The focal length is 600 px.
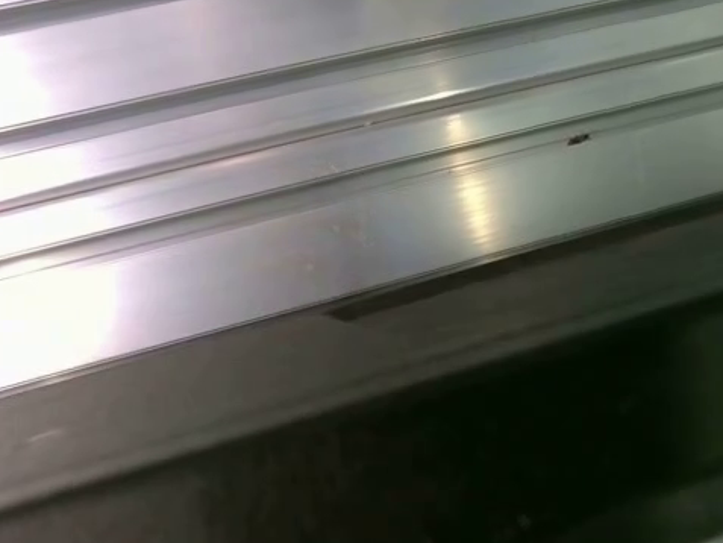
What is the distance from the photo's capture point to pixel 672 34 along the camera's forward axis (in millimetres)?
223

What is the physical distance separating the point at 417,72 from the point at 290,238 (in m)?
0.074

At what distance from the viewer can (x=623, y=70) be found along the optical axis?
0.222 meters

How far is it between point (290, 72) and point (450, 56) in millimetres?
57

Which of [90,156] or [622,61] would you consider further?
[622,61]

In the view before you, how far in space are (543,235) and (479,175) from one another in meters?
0.032

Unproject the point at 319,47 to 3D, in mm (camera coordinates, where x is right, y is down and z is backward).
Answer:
(-15, -77, -204)

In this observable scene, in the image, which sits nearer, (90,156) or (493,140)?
(90,156)

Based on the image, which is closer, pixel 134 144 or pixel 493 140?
pixel 134 144

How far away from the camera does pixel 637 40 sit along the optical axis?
0.725 ft

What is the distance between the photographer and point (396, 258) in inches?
8.29

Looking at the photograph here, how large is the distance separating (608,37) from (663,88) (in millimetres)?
29

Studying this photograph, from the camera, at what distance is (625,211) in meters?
0.222

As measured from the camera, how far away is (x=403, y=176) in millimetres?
212

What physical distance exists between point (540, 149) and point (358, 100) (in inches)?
2.72

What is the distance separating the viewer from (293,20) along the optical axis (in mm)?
202

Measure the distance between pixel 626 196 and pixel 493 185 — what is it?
0.169ft

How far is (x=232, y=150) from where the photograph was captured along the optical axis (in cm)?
20.1

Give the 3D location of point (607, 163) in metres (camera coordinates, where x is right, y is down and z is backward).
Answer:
(0.091, -0.040, -0.222)

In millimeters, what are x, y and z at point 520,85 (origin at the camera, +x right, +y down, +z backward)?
(58, -67, -216)

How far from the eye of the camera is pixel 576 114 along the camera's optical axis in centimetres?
21.9
